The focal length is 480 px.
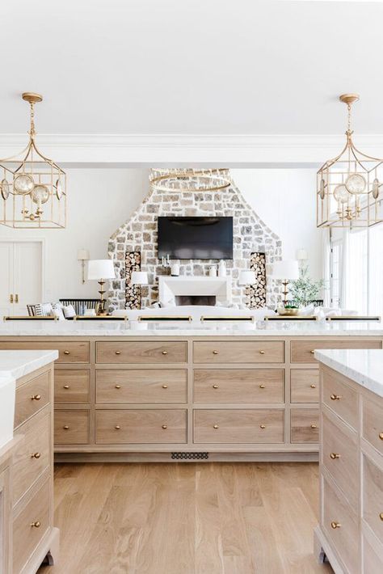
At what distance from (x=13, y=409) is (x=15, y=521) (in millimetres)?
457

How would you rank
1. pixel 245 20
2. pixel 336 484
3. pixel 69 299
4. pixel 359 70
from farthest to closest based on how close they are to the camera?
pixel 69 299
pixel 359 70
pixel 245 20
pixel 336 484

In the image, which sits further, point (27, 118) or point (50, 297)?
point (50, 297)

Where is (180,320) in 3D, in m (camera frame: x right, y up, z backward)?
(-0.10, -0.30, -4.30)

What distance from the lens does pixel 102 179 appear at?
11.2 m

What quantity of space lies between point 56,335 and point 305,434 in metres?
1.85

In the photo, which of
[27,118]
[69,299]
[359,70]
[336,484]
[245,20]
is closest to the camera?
[336,484]

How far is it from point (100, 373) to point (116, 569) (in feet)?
4.70

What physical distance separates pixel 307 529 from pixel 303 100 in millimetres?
2948

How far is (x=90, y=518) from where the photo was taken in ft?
8.34

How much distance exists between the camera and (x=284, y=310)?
5.06m

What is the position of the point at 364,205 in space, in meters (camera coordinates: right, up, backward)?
(3.12, 1.47, -8.71)

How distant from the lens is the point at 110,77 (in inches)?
129

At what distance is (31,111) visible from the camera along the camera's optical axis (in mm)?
3727

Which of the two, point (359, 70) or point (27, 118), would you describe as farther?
point (27, 118)

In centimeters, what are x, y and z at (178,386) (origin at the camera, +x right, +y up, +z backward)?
(-9, -69, -334)

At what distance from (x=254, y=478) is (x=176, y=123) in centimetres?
293

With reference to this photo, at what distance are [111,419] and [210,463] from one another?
0.76 metres

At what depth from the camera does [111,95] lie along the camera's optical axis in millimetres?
3605

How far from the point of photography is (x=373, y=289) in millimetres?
8633

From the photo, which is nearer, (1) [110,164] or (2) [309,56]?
(2) [309,56]

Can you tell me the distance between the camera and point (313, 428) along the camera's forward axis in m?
3.33

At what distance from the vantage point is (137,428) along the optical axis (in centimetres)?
332
